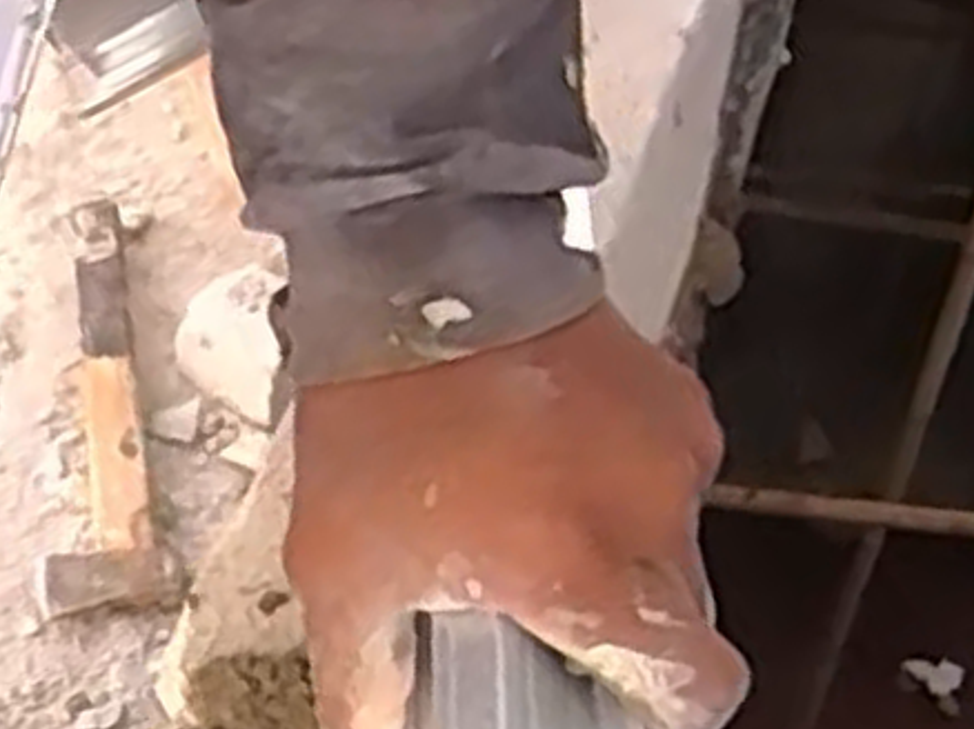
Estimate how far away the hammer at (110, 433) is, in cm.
107.0
